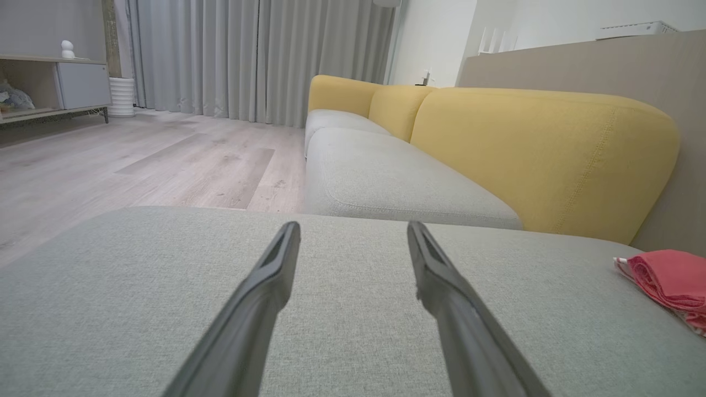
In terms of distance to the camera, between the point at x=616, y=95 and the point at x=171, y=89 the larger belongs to the point at x=171, y=89.
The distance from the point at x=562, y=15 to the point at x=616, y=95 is 2.7 feet.
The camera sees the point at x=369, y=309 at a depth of 0.8 feet.
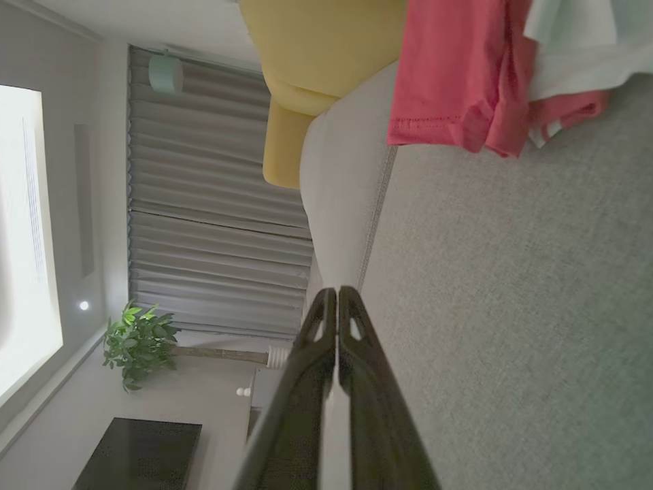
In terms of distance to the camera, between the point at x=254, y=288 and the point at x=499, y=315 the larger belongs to the point at x=254, y=288.
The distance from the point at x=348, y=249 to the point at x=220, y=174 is 10.7 feet.
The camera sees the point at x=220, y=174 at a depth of 11.8 feet.
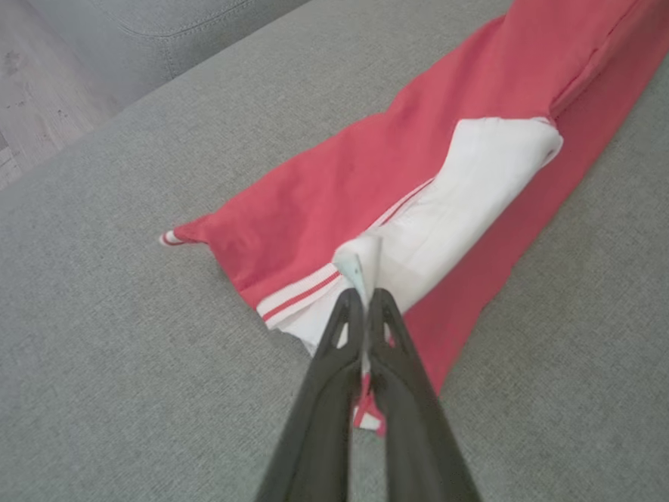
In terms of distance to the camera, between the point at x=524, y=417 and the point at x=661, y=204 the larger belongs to the point at x=661, y=204.
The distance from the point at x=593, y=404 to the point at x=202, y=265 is 0.7 feet.
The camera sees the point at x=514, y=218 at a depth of 0.7 feet.
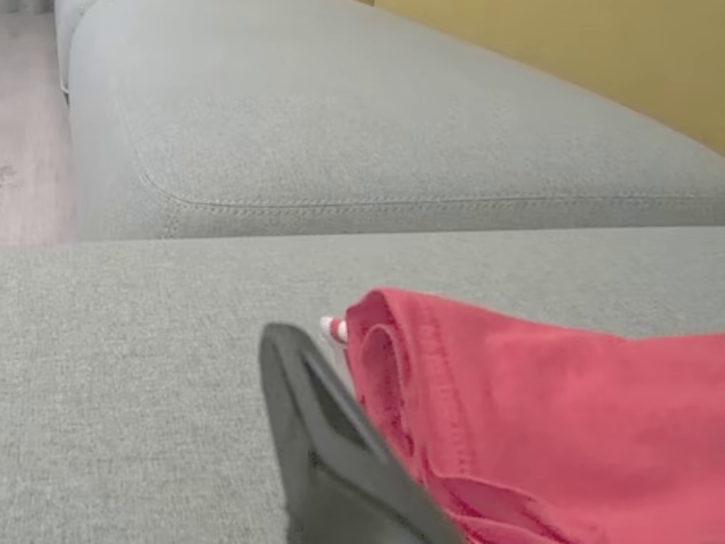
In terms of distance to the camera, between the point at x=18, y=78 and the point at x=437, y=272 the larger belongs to the point at x=18, y=78.
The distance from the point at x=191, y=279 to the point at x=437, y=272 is 0.4 feet.
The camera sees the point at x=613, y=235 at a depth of 1.6 feet.
